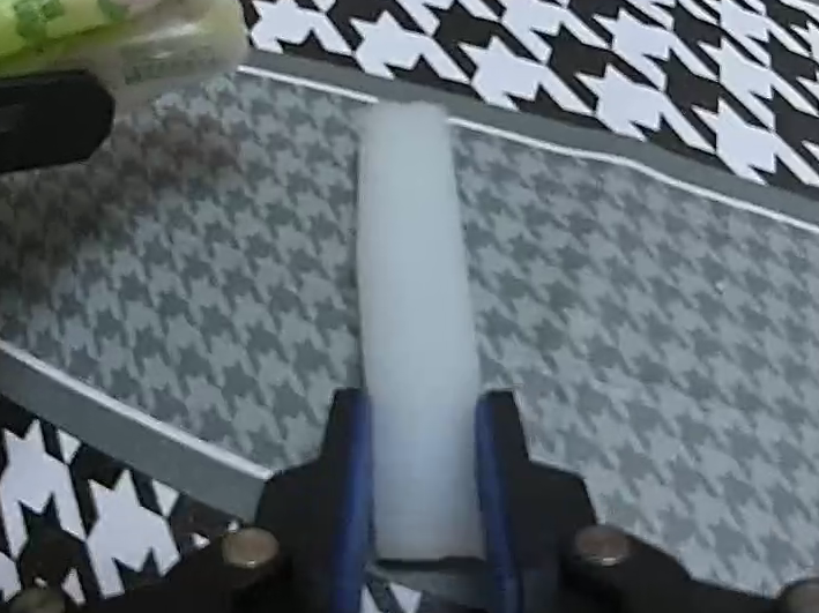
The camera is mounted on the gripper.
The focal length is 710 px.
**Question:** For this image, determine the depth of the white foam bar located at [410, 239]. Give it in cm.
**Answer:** 14.9 centimetres

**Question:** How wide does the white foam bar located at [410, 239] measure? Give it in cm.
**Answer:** 2.2 centimetres

